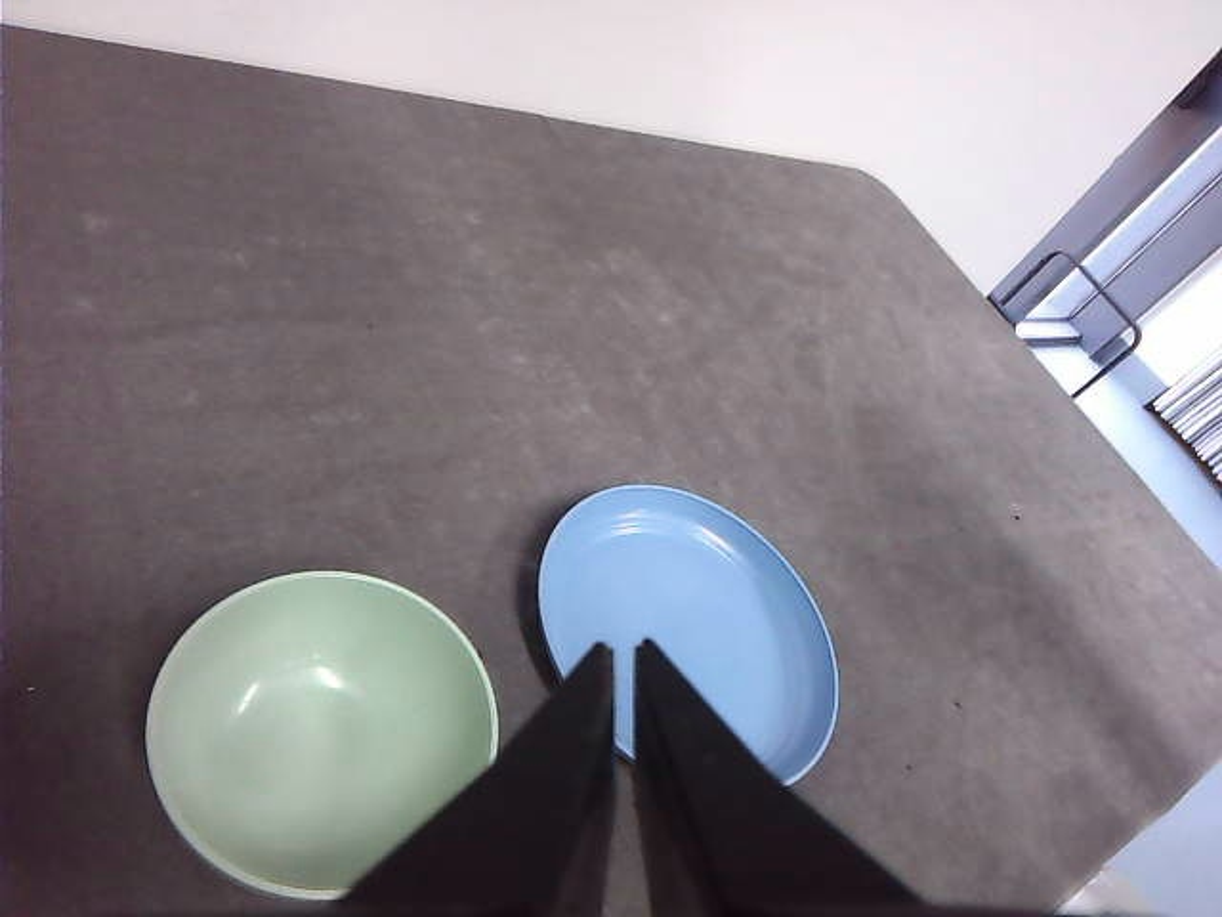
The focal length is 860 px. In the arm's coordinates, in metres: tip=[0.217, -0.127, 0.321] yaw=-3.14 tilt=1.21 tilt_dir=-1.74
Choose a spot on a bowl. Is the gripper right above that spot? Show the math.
Bowl: pixel (321, 728)
Where the gripper would land: below the picture
Error right in the picture ≈ -0.025 m
Error up in the picture ≈ 0.136 m
Picture right, in the arm's axes = (cos(yaw), sin(yaw)) = (cos(-3.14), sin(-3.14)) = (-1.000, -0.002)
Picture up, in the arm's axes = (-sin(yaw), cos(yaw)) = (0.002, -1.000)
Move = error right · picture right + error up · picture up = -0.025 · (-1.000, -0.002) + 0.136 · (0.002, -1.000) = (0.025, -0.136) m
Target = tip + move = (0.217, -0.127) + (0.025, -0.136) = (0.242, -0.263) m
Distance to move = √(0.025² + (-0.136)²) = 0.138 m
Lined up (within 0.02 m)? 0.138 ≥ 0.02, so no
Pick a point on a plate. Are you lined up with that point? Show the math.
Plate: pixel (686, 633)
Where the gripper would land: below the picture
Error right in the picture ≈ 0.166 m
Error up in the picture ≈ 0.244 m
Picture right, in the arm's axes = (cos(yaw), sin(yaw)) = (cos(-3.14), sin(-3.14)) = (-1.000, -0.002)
Picture up, in the arm's axes = (-sin(yaw), cos(yaw)) = (0.002, -1.000)
Move = error right · picture right + error up · picture up = 0.166 · (-1.000, -0.002) + 0.244 · (0.002, -1.000) = (-0.166, -0.244) m
Target = tip + move = (0.217, -0.127) + (-0.166, -0.244) = (0.051, -0.371) m
Distance to move = √((-0.166)² + (-0.244)²) = 0.295 m
Lined up (within 0.02 m)? 0.295 ≥ 0.02, so no
